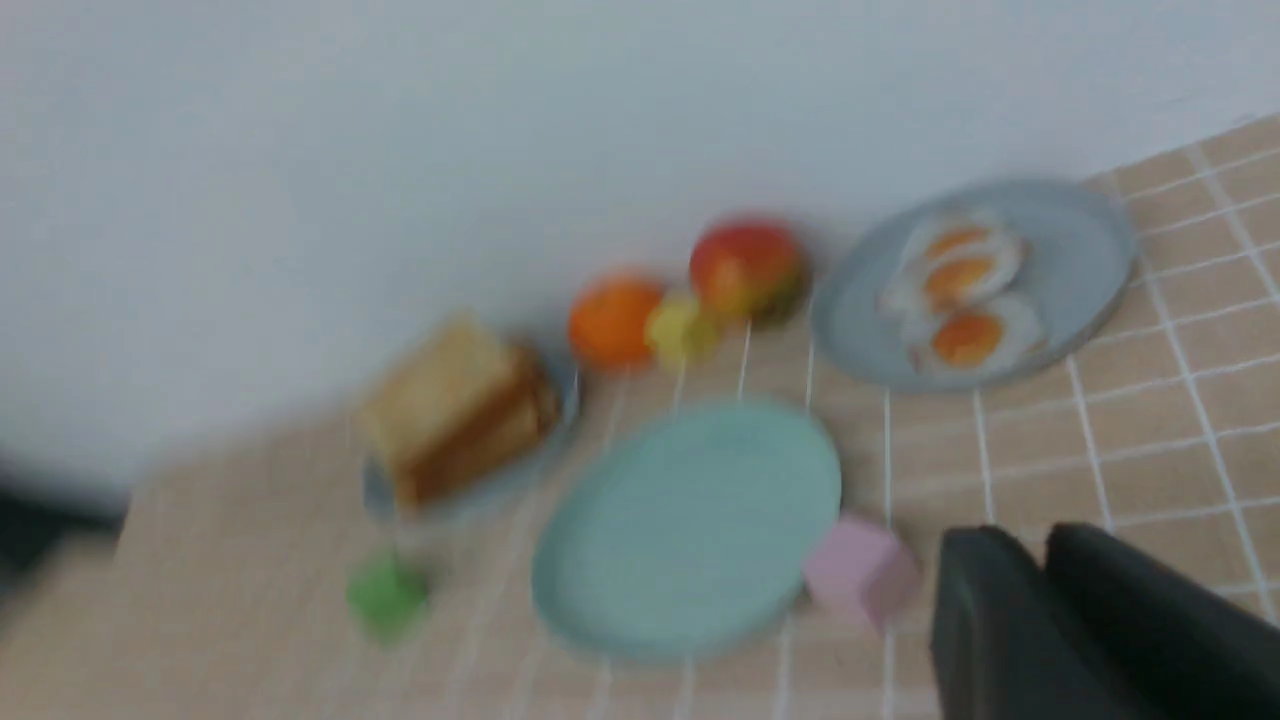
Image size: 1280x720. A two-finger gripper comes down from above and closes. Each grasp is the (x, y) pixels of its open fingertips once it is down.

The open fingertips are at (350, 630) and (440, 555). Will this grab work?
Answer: Yes

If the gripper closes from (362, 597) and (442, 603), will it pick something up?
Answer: Yes

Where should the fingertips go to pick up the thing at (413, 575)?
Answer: [[350, 652], [447, 554]]

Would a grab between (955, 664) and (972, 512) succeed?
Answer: No

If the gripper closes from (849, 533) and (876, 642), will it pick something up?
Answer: Yes

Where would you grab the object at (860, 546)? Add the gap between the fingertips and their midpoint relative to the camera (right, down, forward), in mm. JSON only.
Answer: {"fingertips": [[846, 656], [875, 514]], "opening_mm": 76, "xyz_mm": [93, 94, 418]}

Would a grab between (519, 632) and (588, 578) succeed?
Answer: Yes

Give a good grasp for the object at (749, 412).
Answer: [[525, 584], [579, 549]]

